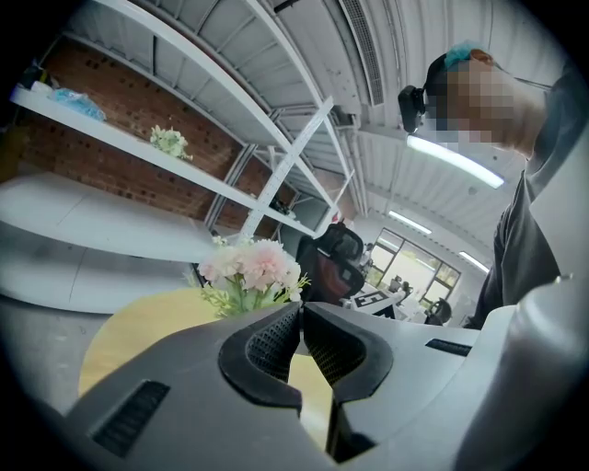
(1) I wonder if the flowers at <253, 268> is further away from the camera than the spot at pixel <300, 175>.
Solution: nope
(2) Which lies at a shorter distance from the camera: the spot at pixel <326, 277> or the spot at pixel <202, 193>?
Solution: the spot at pixel <326, 277>
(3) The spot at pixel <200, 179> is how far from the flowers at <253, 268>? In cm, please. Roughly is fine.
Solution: 60 centimeters
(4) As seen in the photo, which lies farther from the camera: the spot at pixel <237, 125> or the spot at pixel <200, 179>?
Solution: the spot at pixel <237, 125>
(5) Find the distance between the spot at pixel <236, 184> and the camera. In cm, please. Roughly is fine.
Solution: 131 centimeters
